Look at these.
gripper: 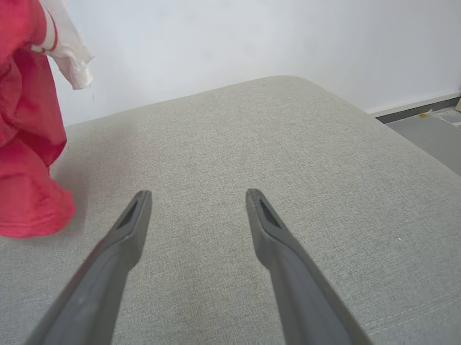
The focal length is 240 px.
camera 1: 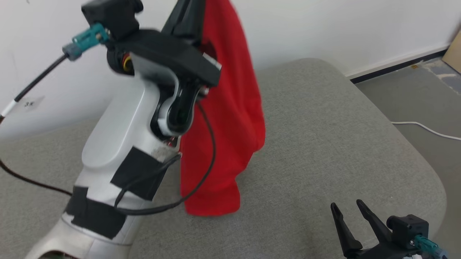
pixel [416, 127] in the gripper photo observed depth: 0.888 m
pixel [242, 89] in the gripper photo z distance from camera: 0.512 m
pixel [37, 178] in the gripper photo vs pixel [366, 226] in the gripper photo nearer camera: pixel [37, 178] in the gripper photo
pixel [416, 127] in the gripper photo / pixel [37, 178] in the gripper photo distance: 1.095 m
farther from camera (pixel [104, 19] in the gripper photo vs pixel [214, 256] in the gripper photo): pixel [104, 19] in the gripper photo
